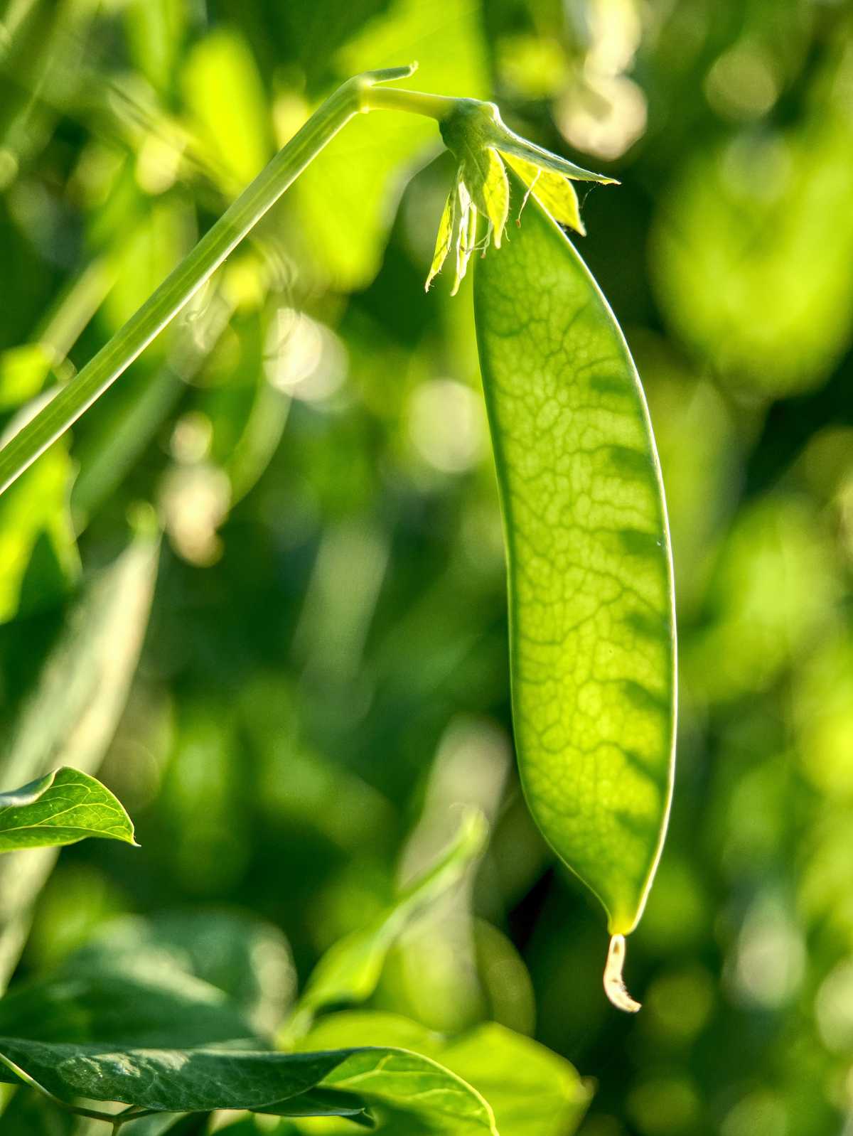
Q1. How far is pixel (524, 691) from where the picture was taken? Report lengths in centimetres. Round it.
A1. 16 cm

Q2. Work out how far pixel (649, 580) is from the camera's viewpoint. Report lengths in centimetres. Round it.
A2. 16 cm

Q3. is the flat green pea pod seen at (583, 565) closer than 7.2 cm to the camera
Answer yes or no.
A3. No

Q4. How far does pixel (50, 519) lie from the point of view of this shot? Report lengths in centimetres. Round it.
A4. 20 cm

